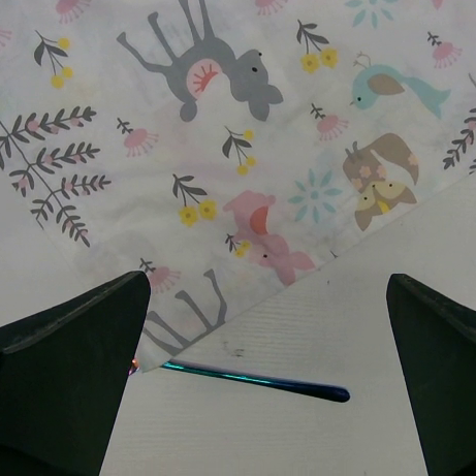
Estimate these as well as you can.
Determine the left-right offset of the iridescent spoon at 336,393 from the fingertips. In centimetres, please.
4.6 centimetres right
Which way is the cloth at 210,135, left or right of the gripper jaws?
left
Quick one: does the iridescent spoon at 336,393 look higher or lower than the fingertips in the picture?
lower
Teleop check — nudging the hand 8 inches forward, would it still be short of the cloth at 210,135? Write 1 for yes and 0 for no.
0
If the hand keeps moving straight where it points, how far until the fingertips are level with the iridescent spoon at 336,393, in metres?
0.021 metres
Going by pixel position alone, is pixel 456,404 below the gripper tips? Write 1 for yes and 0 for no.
1
